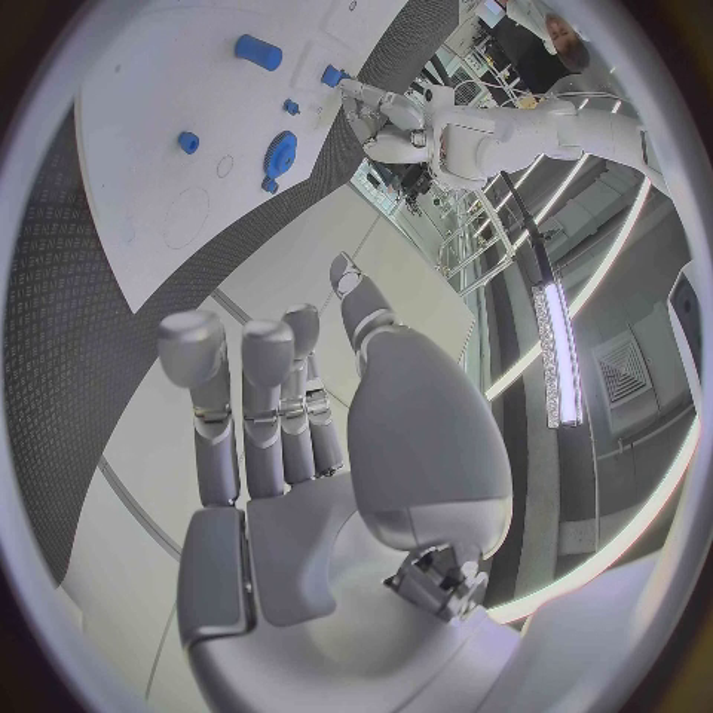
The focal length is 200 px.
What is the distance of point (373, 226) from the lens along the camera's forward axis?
1.119 metres

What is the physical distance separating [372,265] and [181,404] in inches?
45.57

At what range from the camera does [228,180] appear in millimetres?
157

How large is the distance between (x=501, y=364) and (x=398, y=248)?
1965mm

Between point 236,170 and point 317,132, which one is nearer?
point 236,170

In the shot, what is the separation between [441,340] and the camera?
1.204 metres

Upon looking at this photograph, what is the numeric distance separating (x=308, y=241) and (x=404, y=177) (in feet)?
3.299

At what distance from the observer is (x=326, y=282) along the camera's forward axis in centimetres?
104.9

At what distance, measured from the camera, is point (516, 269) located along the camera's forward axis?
2.348 metres

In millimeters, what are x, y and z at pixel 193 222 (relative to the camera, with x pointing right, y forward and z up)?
(-158, 150, 109)

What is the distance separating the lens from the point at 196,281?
0.227 metres

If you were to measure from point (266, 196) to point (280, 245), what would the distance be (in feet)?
2.841

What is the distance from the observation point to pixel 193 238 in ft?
0.541

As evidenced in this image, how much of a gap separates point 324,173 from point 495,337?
2.743 meters

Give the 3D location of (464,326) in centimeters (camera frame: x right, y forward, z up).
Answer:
(77.5, 122.5, 16.3)

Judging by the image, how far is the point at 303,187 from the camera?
0.359 meters

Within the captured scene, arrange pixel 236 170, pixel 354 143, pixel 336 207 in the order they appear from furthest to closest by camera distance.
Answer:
pixel 336 207, pixel 354 143, pixel 236 170

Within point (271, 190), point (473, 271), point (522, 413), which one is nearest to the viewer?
point (271, 190)

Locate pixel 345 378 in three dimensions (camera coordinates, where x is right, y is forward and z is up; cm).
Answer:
(-2.2, 105.1, -9.3)

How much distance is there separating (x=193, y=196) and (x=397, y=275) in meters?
1.152

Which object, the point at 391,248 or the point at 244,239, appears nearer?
the point at 244,239

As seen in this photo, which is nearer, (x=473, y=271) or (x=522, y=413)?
(x=522, y=413)

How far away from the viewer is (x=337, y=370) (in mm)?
1048
